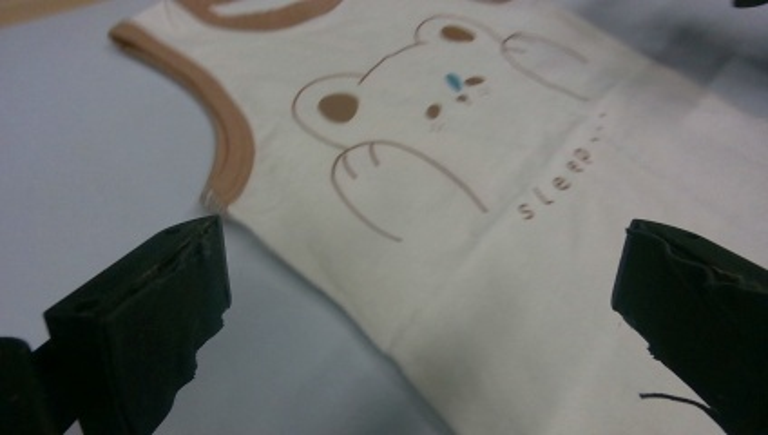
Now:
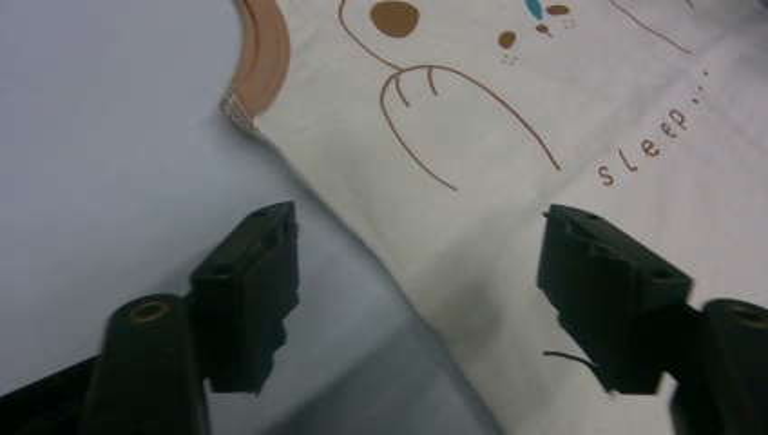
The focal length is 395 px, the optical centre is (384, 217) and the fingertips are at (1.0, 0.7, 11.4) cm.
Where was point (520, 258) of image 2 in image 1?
[458, 290]
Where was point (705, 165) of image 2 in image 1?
[608, 191]
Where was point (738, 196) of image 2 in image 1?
[638, 213]
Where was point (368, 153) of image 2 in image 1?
[325, 221]
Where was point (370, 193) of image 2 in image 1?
[329, 253]
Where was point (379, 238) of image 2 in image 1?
[339, 289]
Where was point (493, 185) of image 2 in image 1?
[431, 233]
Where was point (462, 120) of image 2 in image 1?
[401, 183]
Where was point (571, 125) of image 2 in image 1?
[493, 174]
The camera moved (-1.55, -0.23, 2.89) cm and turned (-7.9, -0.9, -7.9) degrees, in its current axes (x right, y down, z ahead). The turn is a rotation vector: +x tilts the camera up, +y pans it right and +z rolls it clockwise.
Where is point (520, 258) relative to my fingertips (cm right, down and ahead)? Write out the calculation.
In image 1: (458, 290)
Lens distortion: small
Corrected for the turn = (458, 290) rotated by (7.9, 0.9, 7.9) degrees = (456, 245)
Shift in x = 456 − 520 = -64 px
Pixels from centre = 456 − 384 = 72 px
Depth = (focal length × move right − pixels from centre × move ahead) / shift = (395 × (-1.55) − 72 × 2.89) / (-64) = (-612.25 − 208.08) / (-64) = -820.33 / (-64) = 12.8 cm
Right of the camera = (x − centre x) × depth / focal length = (520 − 384) × 12.8 / 395 = 4.4 cm
Down from the camera = (y − centre y) × depth / focal length = (258 − 217) × 12.8 / 395 = 1.3 cm
Offset = (right, down, depth) − fingertips = (4.4, 1.3, 12.8) − (1.0, 0.7, 11.4) = (3.4, 0.6, 1.4) cm
Would closing now pinch that exact spot? maybe
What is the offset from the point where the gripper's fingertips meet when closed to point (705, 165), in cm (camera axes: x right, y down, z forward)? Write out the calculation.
In image 1: (608, 191)
Lens distortion: small
Corrected for the turn = (608, 191) rotated by (7.9, 0.9, 7.9) degrees = (625, 168)
Shift in x = 625 − 705 = -80 px
Pixels from centre = 625 − 384 = 241 px
Depth = (focal length × move right − pixels from centre × move ahead) / shift = (395 × (-1.55) − 241 × 2.89) / (-80) = (-612.25 − 696.49) / (-80) = -1308.74 / (-80) = 16.4 cm
Right of the camera ≈ 13.5 cm
Down from the camera ≈ -2.2 cm
Offset = (right, down, depth) − fingertips = (13.5, -2.2, 16.4) − (1.0, 0.7, 11.4) = (12.5, -2.9, 5.0) cm
Would closing now pinch that exact spot? no
